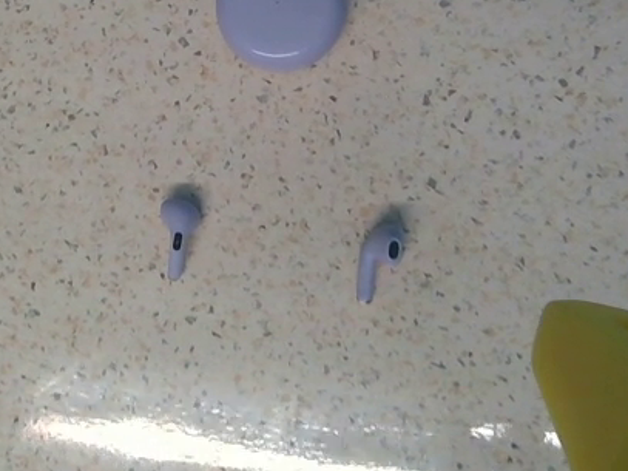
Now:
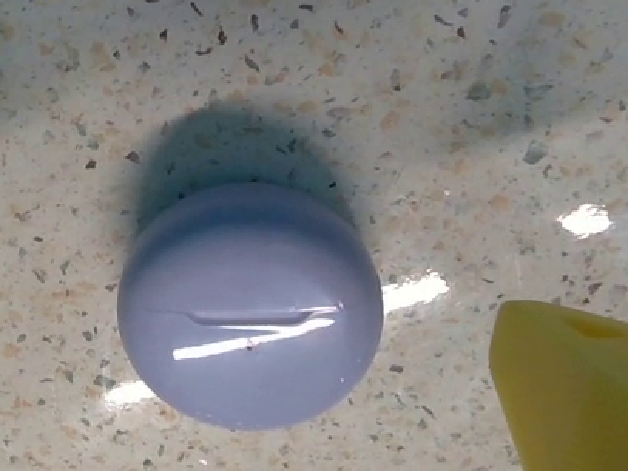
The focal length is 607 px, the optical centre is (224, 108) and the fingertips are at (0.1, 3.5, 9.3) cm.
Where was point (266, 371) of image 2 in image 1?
[277, 17]
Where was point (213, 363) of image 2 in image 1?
[257, 3]
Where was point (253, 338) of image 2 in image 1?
out of view
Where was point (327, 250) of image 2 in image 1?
out of view
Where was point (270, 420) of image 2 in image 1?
[265, 50]
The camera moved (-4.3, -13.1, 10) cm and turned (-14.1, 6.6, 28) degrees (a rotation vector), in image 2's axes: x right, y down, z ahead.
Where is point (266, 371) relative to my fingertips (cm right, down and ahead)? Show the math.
In image 1: (277, 17)
Lens distortion: small
Corrected for the turn = (277, 17) rotated by (14.1, -6.6, -28) degrees = (120, -137)
Parallax in y = -137 - 371 = -508 px
Pixels from centre = -137 - 108 = -245 px
Depth = (focal length × move down - pixels from centre × move ahead) / parallax = (607 × (-13.1) - (-245) × 10) / (-508) = (-7951.7 - (-2450)) / (-508) = -5501.7 / (-508) = 10.8 cm
Right of the camera = (x - centre x) × depth / focal length = (266 - 224) × 10.8 / 607 = 0.7 cm
Down from the camera = (y - centre y) × depth / focal length = (371 - 108) × 10.8 / 607 = 4.7 cm
From the fingertips = (right, down, depth) - fingertips = (0.7, 4.7, 10.8) - (0.1, 3.5, 9.3) = (0.6, 1.2, 1.5) cm
Between the fingers? no
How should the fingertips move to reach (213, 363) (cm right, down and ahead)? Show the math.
In image 1: (257, 3)
Lens distortion: small
Corrected for the turn = (257, 3) rotated by (14.1, -6.6, -28) degrees = (94, -142)
Parallax in y = -142 - 363 = -505 px
Pixels from centre = -142 - 108 = -250 px
Depth = (focal length × move down - pixels from centre × move ahead) / parallax = (607 × (-13.1) - (-250) × 10) / (-505) = (-7951.7 - (-2500)) / (-505) = -5451.7 / (-505) = 10.8 cm
Right of the camera = (x - centre x) × depth / focal length = (213 - 224) × 10.8 / 607 = -0.2 cm
Down from the camera = (y - centre y) × depth / focal length = (363 - 108) × 10.8 / 607 = 4.5 cm
From the fingertips = (right, down, depth) - fingertips = (-0.2, 4.5, 10.8) - (0.1, 3.5, 9.3) = (-0.3, 1.0, 1.5) cm
Between the fingers? maybe
